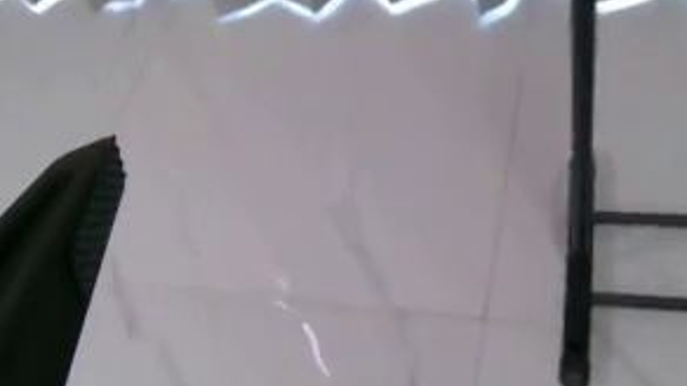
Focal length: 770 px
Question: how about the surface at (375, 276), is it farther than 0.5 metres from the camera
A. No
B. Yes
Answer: B

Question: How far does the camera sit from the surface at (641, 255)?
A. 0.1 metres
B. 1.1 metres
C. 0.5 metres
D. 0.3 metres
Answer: B

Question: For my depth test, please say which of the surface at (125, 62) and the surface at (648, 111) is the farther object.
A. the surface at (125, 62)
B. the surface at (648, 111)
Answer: A

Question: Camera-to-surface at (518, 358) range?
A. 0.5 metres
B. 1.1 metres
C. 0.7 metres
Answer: B

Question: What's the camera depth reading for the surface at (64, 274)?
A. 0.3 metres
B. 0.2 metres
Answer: B

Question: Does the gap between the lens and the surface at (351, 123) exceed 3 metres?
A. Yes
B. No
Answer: B

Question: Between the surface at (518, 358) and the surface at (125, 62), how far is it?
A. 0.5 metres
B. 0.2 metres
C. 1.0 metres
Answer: C

